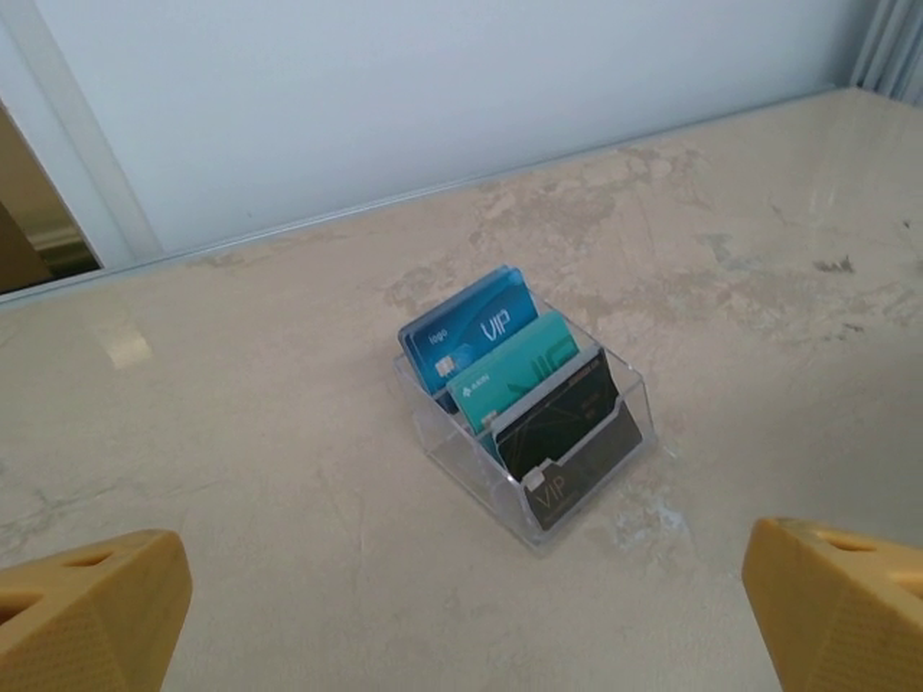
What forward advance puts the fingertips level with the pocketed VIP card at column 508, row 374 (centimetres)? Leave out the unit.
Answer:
20.7
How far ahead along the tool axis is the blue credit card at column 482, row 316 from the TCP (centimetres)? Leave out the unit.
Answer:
23.9
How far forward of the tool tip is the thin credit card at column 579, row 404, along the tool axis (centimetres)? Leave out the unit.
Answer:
19.6
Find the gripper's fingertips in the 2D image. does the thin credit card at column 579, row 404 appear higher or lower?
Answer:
higher
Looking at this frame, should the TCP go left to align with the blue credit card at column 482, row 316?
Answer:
no
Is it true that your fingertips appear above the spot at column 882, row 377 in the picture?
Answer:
no
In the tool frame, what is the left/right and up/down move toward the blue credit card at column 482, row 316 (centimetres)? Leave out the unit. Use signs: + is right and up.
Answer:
(1.3, -6.1)
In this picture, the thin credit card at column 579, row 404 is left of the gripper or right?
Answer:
right
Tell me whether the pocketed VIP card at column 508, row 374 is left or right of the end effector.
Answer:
right
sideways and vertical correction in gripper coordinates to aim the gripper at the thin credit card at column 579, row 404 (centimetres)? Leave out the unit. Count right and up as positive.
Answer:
(6.6, -9.5)
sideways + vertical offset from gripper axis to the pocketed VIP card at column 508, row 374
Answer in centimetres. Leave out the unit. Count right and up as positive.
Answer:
(2.7, -8.3)
